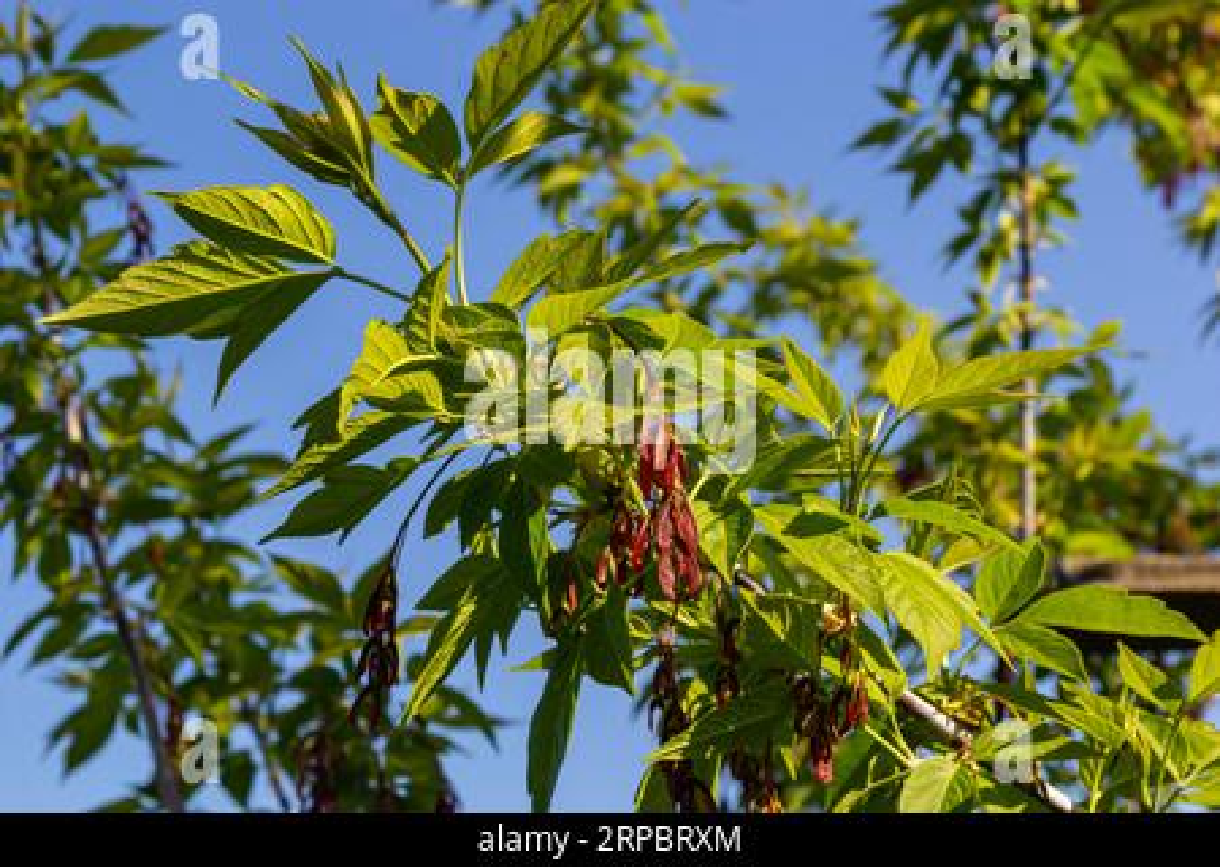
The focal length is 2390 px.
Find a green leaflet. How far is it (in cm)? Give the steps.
Position in the image: (185, 291)
Edges: (44, 321), (329, 272)
Size in the image = sqrt((329 - 44)**2 + (321 - 272)**2) = 289 px
Actual size ~ 6.8 cm
Depth = focal length * actual size / size in the image = 2390 * 6.8 / 289 = 56.2 cm
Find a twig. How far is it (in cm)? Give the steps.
Position in the image: (942, 722)
Edges: (736, 575), (1072, 811)
Size in the image = sqrt((1072 - 736)**2 + (811 - 575)**2) = 411 px
Actual size ~ 10.3 cm
Depth = focal length * actual size / size in the image = 2390 * 10.3 / 411 = 59.9 cm
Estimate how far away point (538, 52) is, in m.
0.571
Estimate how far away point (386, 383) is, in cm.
53.7
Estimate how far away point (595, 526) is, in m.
0.586
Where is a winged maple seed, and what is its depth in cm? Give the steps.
Position in the image: (671, 516)
Edges: (657, 426), (684, 597)
Size in the image = sqrt((684 - 657)**2 + (597 - 426)**2) = 173 px
Actual size ~ 3.9 cm
Depth = focal length * actual size / size in the image = 2390 * 3.9 / 173 = 53.9 cm
